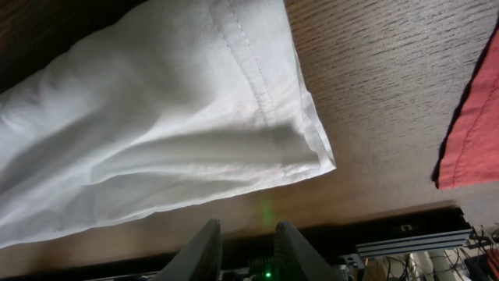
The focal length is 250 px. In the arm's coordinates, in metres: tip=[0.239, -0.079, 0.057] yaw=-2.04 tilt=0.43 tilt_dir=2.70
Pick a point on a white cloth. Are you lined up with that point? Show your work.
White cloth: at (164, 122)
Going straight down, the gripper lands at: (246, 119)
Offset right in the image ≈ -0.042 m
Offset up in the image ≈ 0.002 m
Image right, in the arm's axes = (cos(yaw), sin(yaw)) = (cos(-2.04), sin(-2.04)) = (-0.452, -0.892)
Image up, in the arm's axes = (-sin(yaw), cos(yaw)) = (0.892, -0.452)
Move = offset right × image right + offset up × image up = -0.042 × (-0.452, -0.892) + 0.002 × (0.892, -0.452) = (0.021, 0.037) m
Target = tip + move = (0.239, -0.079) + (0.021, 0.037) = (0.260, -0.042) m
Length of the move = √(0.021² + 0.037²) = 0.043 m
Lined up (within 0.02 m)? 0.043 ≥ 0.02, so no
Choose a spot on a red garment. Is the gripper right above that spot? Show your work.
Red garment: at (470, 161)
Going straight down, the gripper lands at: (246, 119)
Offset right in the image ≈ 0.152 m
Offset up in the image ≈ -0.044 m
Image right, in the arm's axes = (cos(yaw), sin(yaw)) = (cos(-2.04), sin(-2.04)) = (-0.452, -0.892)
Image up, in the arm's axes = (-sin(yaw), cos(yaw)) = (0.892, -0.452)
Move = offset right × image right + offset up × image up = 0.152 × (-0.452, -0.892) + (-0.044) × (0.892, -0.452) = (-0.108, -0.116) m
Target = tip + move = (0.239, -0.079) + (-0.108, -0.116) = (0.131, -0.195) m
Length of the move = √((-0.108)² + (-0.116)²) = 0.158 m
Lined up (within 0.02 m)? 0.158 ≥ 0.02, so no
